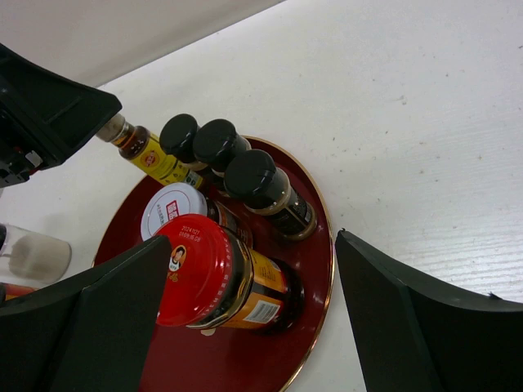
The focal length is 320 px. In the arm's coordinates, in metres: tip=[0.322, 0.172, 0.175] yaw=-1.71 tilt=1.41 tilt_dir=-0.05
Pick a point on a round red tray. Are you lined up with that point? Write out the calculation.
Round red tray: at (233, 359)
Where the gripper would land, going straight down: (335, 295)
Gap right in the image ≈ -0.106 m
Gap up in the image ≈ -0.041 m
Image right, in the arm's axes = (cos(yaw), sin(yaw)) = (cos(-1.71), sin(-1.71)) = (-0.139, -0.990)
Image up, in the arm's axes = (-sin(yaw), cos(yaw)) = (0.990, -0.139)
Move = gap right · image right + gap up · image up = -0.106 · (-0.139, -0.990) + (-0.041) · (0.990, -0.139) = (-0.026, 0.111) m
Target = tip + move = (0.322, 0.172) + (-0.026, 0.111) = (0.296, 0.283) m
Length of the move = √((-0.026)² + 0.111²) = 0.114 m
Lined up (within 0.02 m)? 0.114 ≥ 0.02, so no
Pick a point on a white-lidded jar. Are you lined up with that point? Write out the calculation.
White-lidded jar: at (176, 199)
Where the gripper would land, going straight down: (335, 295)
Gap right in the image ≈ -0.100 m
Gap up in the image ≈ 0.074 m
Image right, in the arm's axes = (cos(yaw), sin(yaw)) = (cos(-1.71), sin(-1.71)) = (-0.139, -0.990)
Image up, in the arm's axes = (-sin(yaw), cos(yaw)) = (0.990, -0.139)
Move = gap right · image right + gap up · image up = -0.100 · (-0.139, -0.990) + 0.074 · (0.990, -0.139) = (0.087, 0.089) m
Target = tip + move = (0.322, 0.172) + (0.087, 0.089) = (0.409, 0.261) m
Length of the move = √(0.087² + 0.089²) = 0.124 m
Lined up (within 0.02 m)? 0.124 ≥ 0.02, so no
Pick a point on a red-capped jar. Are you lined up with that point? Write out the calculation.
Red-capped jar: at (222, 283)
Where the gripper would land, going straight down: (335, 295)
Gap right in the image ≈ -0.030 m
Gap up in the image ≈ -0.011 m (measured parallel to the ground, though from here the point appears above the landing spot)
Image right, in the arm's axes = (cos(yaw), sin(yaw)) = (cos(-1.71), sin(-1.71)) = (-0.139, -0.990)
Image up, in the arm's axes = (-sin(yaw), cos(yaw)) = (0.990, -0.139)
Move = gap right · image right + gap up · image up = -0.030 · (-0.139, -0.990) + (-0.011) · (0.990, -0.139) = (-0.007, 0.031) m
Target = tip + move = (0.322, 0.172) + (-0.007, 0.031) = (0.315, 0.203) m
Length of the move = √((-0.007)² + 0.031²) = 0.032 m
Lined up (within 0.02 m)? 0.032 ≥ 0.02, so no
